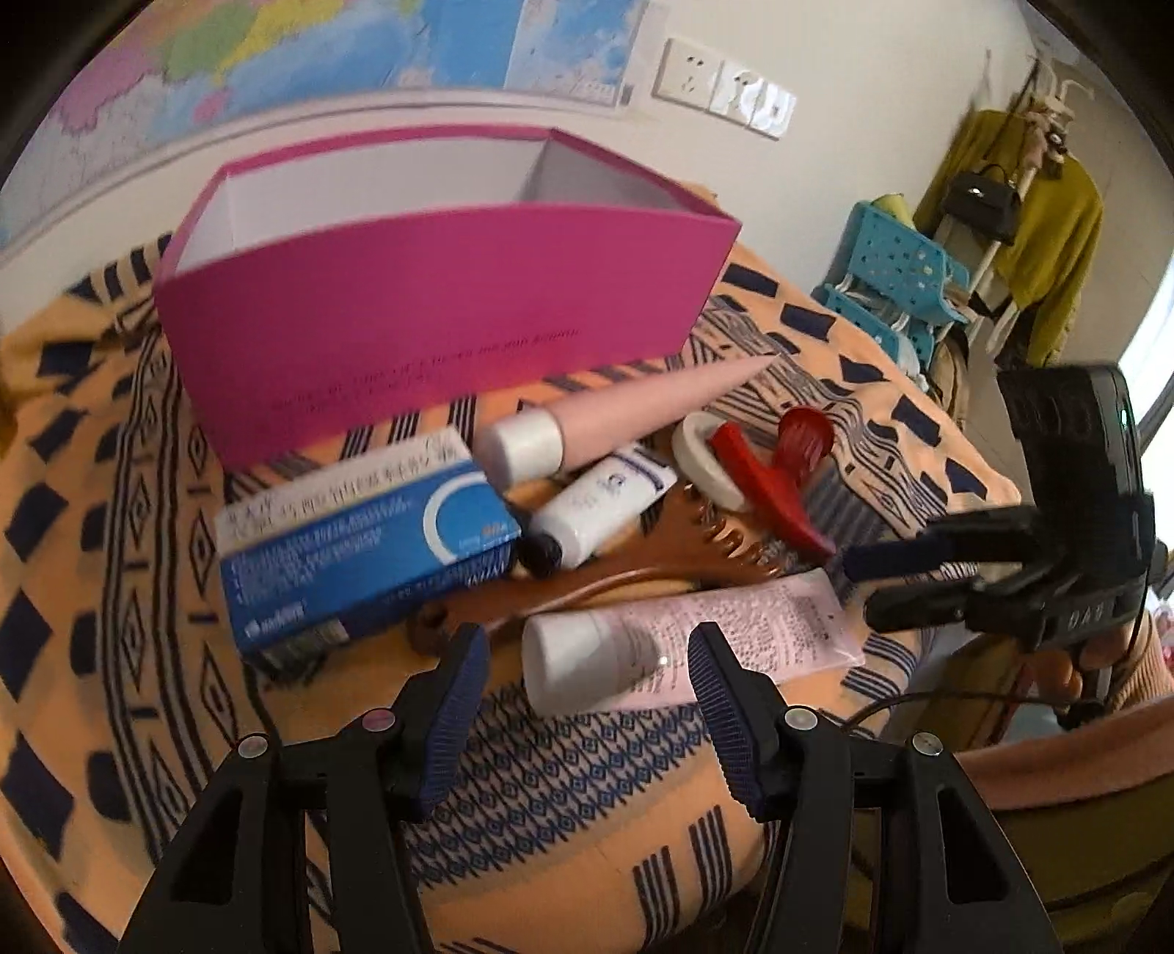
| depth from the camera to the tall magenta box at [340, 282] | 13.1cm |
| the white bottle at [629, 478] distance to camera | 19.1cm |
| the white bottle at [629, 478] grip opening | 2.5cm |
